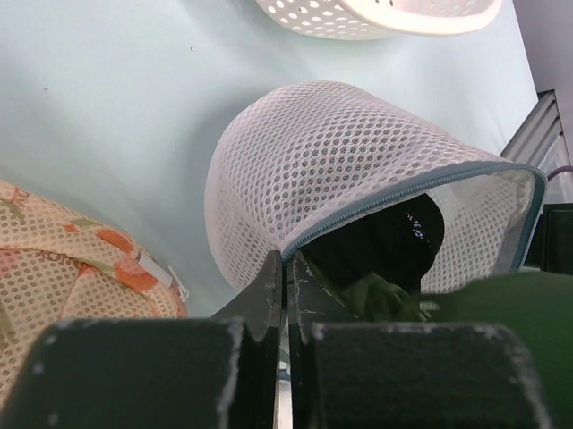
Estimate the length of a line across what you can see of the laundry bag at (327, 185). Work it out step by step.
True size: about 17.0 cm
Endpoints: (207, 183), (544, 190)
Size in pixels = sqrt((544 - 207)^2 + (190 - 183)^2) = 337 px
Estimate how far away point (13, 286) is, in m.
0.149
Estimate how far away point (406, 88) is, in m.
0.356
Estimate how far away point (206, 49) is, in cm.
23.4
